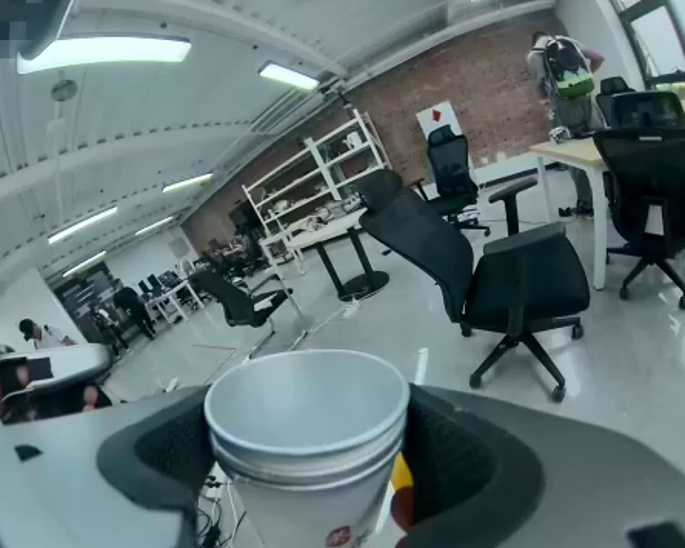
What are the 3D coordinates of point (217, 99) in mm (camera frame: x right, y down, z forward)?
(-1620, -2417, 2442)

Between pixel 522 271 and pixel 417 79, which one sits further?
pixel 417 79

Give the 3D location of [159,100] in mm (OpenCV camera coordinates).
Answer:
(-1992, -2001, 1767)

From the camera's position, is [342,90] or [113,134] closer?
[113,134]

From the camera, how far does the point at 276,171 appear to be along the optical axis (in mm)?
4390

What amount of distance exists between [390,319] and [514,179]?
3.760 meters

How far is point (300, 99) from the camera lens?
11.321 feet

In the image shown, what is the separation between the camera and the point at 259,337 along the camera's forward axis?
234.0 centimetres

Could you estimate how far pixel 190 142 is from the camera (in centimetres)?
280.2

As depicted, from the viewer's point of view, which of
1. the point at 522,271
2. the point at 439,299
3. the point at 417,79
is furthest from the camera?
the point at 417,79

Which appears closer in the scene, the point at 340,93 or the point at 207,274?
the point at 207,274

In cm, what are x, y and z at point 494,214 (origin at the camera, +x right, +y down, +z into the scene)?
(190.8, -72.7, 265.4)

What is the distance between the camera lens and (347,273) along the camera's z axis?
9.702ft

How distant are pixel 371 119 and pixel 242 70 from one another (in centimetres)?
245.6

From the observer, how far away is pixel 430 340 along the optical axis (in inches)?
55.22

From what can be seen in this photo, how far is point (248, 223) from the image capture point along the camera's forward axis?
5307 millimetres

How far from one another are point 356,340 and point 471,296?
0.938 meters

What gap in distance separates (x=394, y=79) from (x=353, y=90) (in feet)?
2.541

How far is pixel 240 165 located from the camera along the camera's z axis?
4.949 meters

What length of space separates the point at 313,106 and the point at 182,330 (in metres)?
5.044

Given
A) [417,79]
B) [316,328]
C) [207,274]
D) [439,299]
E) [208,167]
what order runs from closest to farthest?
[207,274]
[439,299]
[316,328]
[417,79]
[208,167]

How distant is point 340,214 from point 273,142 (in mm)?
3571

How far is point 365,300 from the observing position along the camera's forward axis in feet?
7.109
